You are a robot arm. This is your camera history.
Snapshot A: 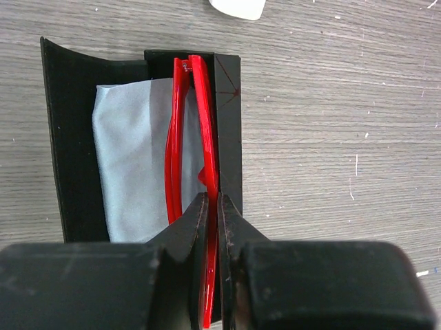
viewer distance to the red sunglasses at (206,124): 12.8cm.
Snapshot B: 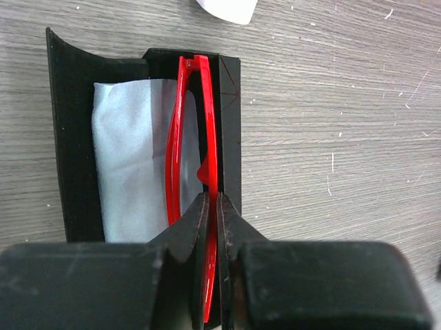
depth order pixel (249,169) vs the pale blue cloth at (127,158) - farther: Pixel (249,169).
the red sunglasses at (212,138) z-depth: 12.4cm.
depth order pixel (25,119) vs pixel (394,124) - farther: Pixel (394,124).
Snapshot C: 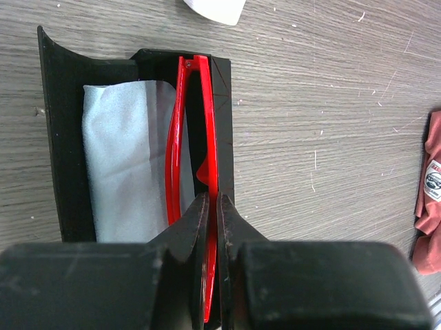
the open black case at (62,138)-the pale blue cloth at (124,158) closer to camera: The open black case.
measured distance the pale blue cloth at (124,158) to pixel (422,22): 36.0cm.
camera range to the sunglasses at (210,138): 12.6cm.
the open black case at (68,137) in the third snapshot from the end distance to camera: 11.7cm.
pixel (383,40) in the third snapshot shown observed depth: 26.8cm.
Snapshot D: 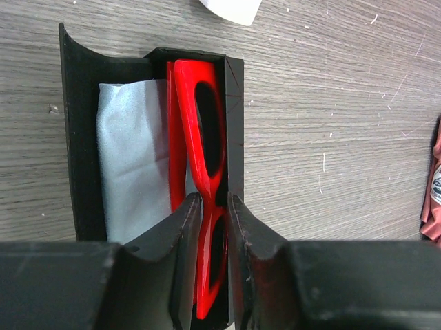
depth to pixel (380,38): 25.3cm.
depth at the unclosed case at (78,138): 11.1cm.
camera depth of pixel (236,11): 14.1cm.
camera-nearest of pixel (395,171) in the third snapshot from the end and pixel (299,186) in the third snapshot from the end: Pixel (299,186) in the third snapshot from the end.
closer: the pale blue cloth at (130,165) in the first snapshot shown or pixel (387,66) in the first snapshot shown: The pale blue cloth at (130,165) in the first snapshot shown.
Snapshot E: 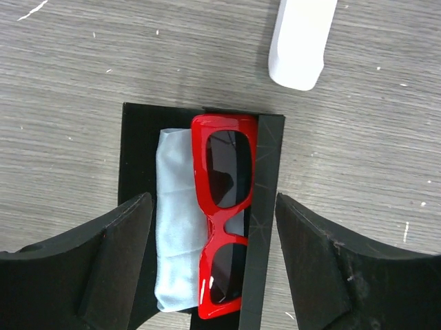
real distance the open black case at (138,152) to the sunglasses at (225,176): 5.3cm.
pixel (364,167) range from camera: 19.7cm.
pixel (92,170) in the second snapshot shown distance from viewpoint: 12.5cm.
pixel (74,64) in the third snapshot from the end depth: 11.4cm.
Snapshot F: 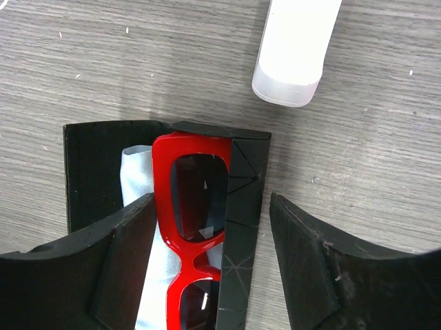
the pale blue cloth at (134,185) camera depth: 14.9cm.
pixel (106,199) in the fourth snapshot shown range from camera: 12.7cm.
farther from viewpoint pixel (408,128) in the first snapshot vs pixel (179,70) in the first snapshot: Pixel (408,128) in the first snapshot.
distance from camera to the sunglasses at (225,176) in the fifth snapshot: 16.7cm.
